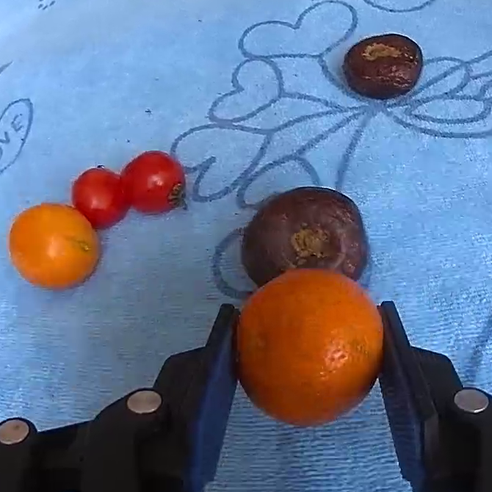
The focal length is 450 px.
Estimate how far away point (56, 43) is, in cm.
33.5
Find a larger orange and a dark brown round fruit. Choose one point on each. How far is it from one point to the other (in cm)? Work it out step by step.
Larger orange: pixel (52, 237), depth ~ 16.0 cm
Dark brown round fruit: pixel (309, 228), depth ~ 14.7 cm
Difference across the image ~ 10.2 cm
Depth difference = 16.0 - 14.7 = 1.3 cm
Straight-line distance = sqrt(difference across the image**2 + depth difference**2) = sqrt(10.2**2 + 1.3**2) = 10.3 cm
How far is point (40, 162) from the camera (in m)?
0.238
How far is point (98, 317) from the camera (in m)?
0.165
